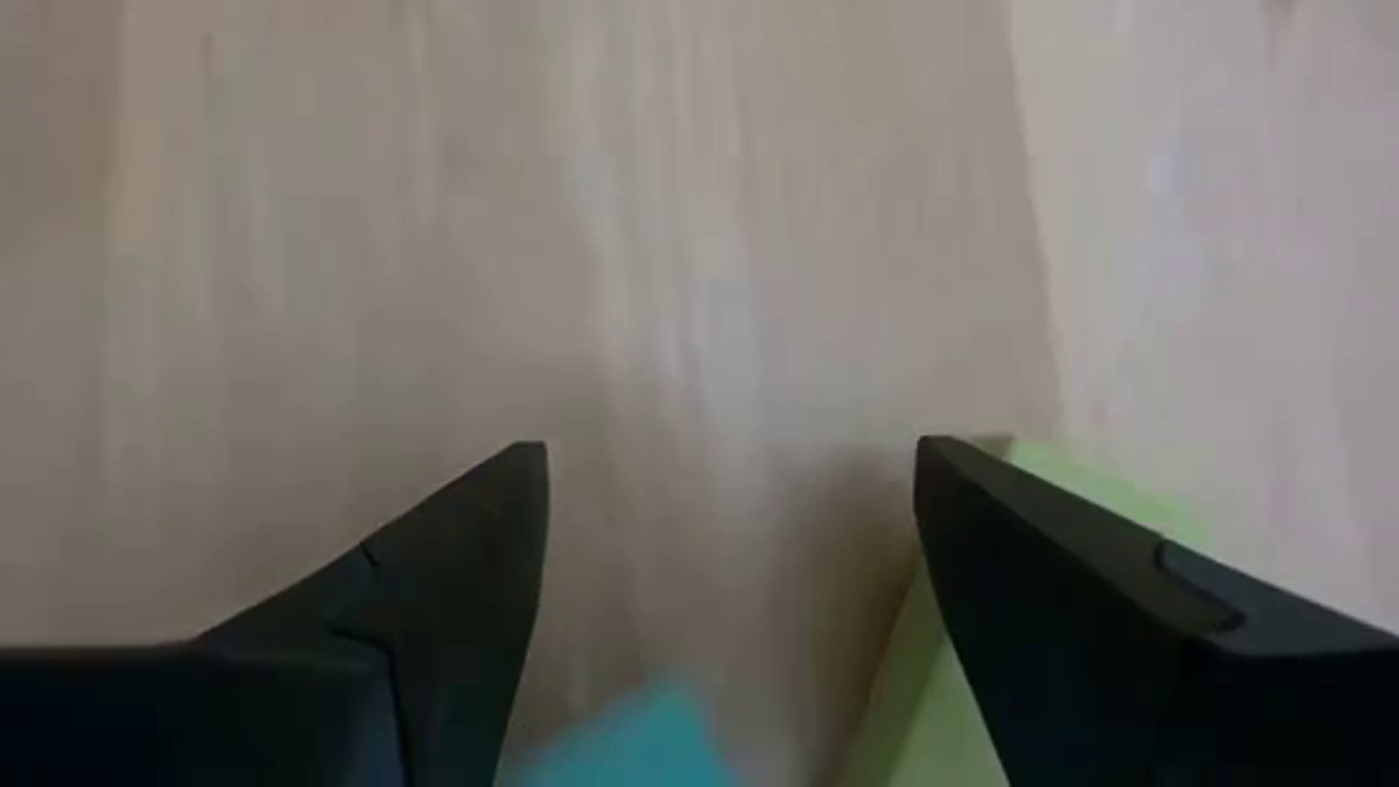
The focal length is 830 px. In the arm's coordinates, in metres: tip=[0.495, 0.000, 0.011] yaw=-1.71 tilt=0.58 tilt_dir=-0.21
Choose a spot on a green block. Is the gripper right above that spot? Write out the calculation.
Green block: pixel (931, 714)
Where the gripper would land: (717, 475)
Offset right in the image ≈ 0.028 m
Offset up in the image ≈ -0.031 m
Image right, in the arm's axes = (cos(yaw), sin(yaw)) = (cos(-1.71), sin(-1.71)) = (-0.139, -0.990)
Image up, in the arm's axes = (-sin(yaw), cos(yaw)) = (0.990, -0.139)
Move = offset right * image right + offset up * image up = 0.028 * (-0.139, -0.990) + (-0.031) * (0.990, -0.139) = (-0.035, -0.023) m
Goal = tip + move = (0.495, 0.000) + (-0.035, -0.023) = (0.460, -0.023) m
Length of the move = sqrt((-0.035)^2 + (-0.023)^2) = 0.042 m
Lined up (within 0.02 m)? 0.042 >= 0.02, so no
